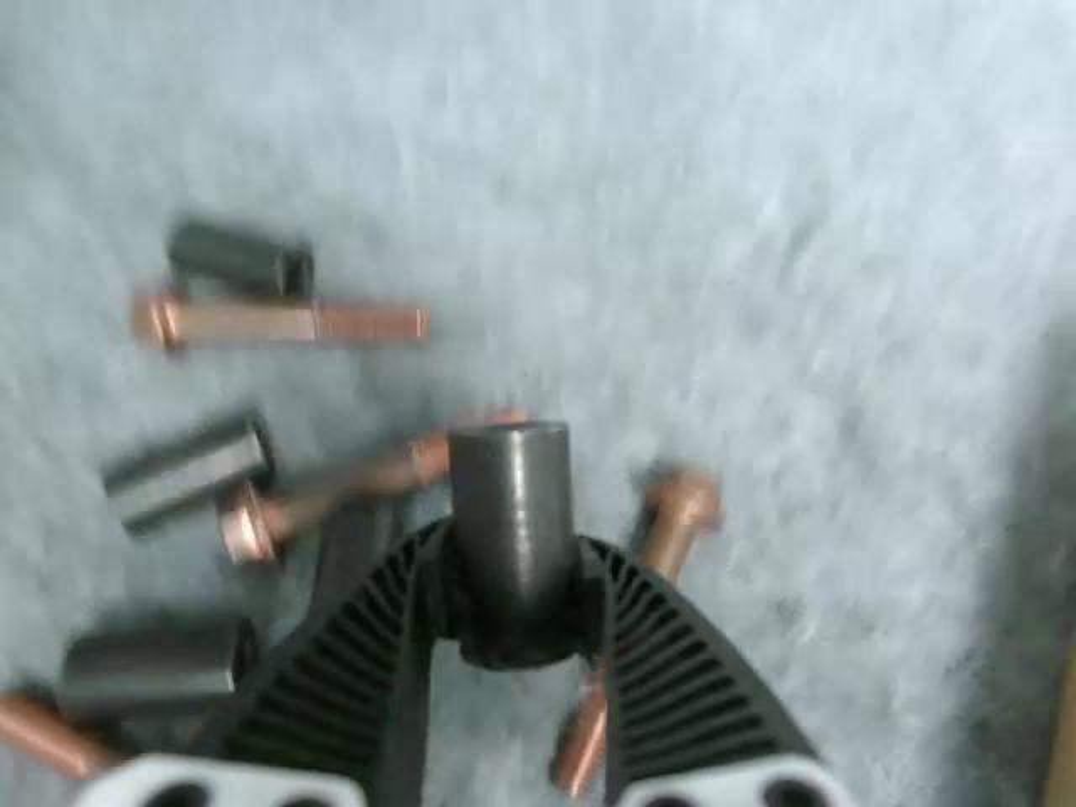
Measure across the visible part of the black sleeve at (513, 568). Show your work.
Actual size ≈ 3.7 cm
Endpoints: (504, 427), (520, 667)
Size in pixels = √((520 - 504)² + (667 - 427)²) = 241 px
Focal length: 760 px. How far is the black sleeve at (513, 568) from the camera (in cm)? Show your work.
Depth = focal length · actual size / size in pixels = 760 · 3.7 / 241 = 11.7 cm
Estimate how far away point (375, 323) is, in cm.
19.6
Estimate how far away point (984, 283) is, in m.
0.221
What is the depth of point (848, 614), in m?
0.175
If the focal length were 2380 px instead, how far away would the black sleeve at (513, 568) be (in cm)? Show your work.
Depth = focal length · actual size / size in pixels = 2380 · 3.7 / 241 = 36.5 cm
